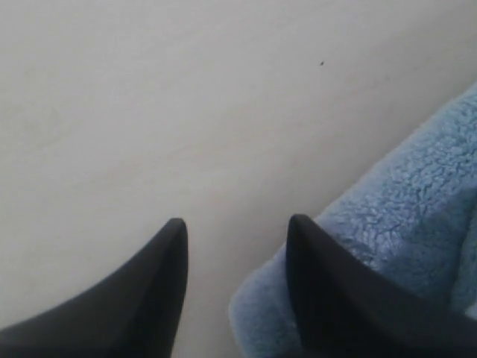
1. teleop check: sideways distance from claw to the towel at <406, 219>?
Right by 5.1 cm.
